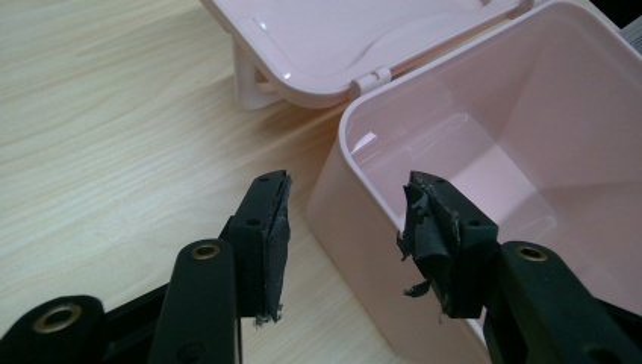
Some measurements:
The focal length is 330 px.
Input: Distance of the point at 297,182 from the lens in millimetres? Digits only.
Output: 269
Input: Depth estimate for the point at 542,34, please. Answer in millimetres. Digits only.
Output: 237
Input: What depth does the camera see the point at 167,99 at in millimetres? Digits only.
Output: 273
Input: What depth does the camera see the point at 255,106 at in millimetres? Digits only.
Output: 271
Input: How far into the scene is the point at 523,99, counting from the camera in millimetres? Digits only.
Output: 280
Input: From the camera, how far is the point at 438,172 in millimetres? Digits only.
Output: 299
